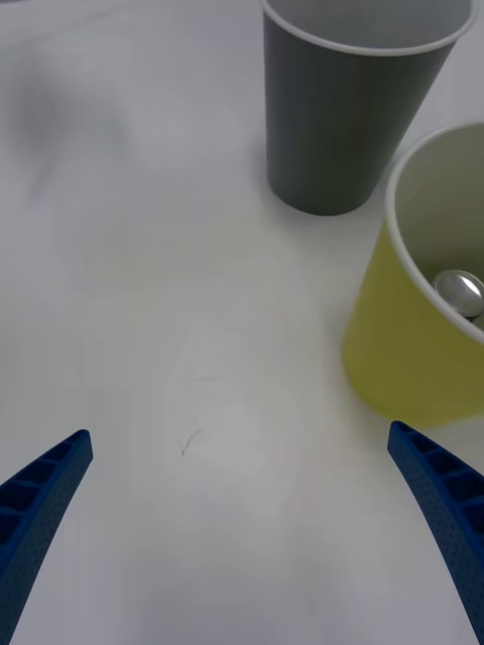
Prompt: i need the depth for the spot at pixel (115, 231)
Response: 51.5 cm.

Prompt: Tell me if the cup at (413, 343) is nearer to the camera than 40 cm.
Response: Yes.

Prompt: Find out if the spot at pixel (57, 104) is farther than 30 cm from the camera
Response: Yes.

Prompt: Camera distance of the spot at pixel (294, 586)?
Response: 34.9 cm.

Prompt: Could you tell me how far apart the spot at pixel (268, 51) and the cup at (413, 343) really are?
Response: 32.5 cm.

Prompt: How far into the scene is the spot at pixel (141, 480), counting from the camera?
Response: 38.2 cm.

